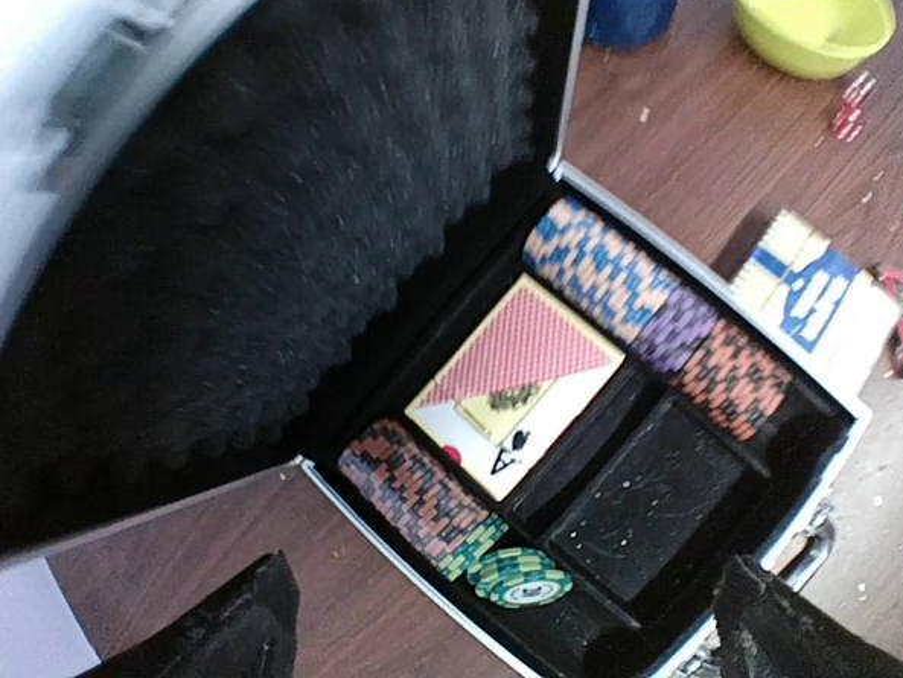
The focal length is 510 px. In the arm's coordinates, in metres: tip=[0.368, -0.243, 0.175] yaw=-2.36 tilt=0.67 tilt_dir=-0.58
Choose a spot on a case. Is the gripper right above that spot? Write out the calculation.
Case: pixel (634, 616)
Where the gripper would land: (557, 503)
Error right in the picture ≈ 0.040 m
Error up in the picture ≈ -0.058 m
Picture right, in the arm's axes = (cos(yaw), sin(yaw)) = (cos(-2.36), sin(-2.36)) = (-0.710, -0.704)
Picture up, in the arm's axes = (-sin(yaw), cos(yaw)) = (0.704, -0.710)
Move = error right × picture right + error up × picture up = 0.040 × (-0.710, -0.704) + (-0.058) × (0.704, -0.710) = (-0.069, 0.013) m
Target = tip + move = (0.368, -0.243) + (-0.069, 0.013) = (0.299, -0.230) m
Length of the move = √((-0.069)² + 0.013²) = 0.070 m
Lined up (within 0.02 m)? 0.070 ≥ 0.02, so no
